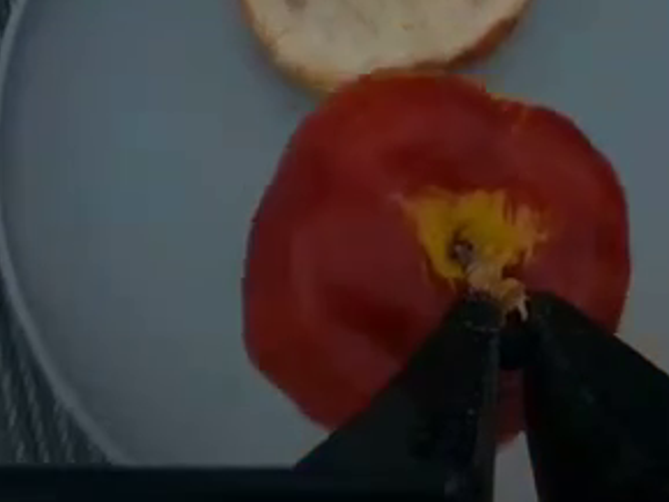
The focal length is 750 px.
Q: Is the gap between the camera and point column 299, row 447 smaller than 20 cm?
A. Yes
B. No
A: B
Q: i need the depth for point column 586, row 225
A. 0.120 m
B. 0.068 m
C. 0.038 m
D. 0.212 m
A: A
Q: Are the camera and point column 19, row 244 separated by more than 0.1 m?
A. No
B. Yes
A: B
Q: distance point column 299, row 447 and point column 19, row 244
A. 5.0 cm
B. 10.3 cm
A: B
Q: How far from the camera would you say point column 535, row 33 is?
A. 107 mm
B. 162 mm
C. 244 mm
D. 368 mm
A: C
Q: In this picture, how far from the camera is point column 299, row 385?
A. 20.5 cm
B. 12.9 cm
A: B
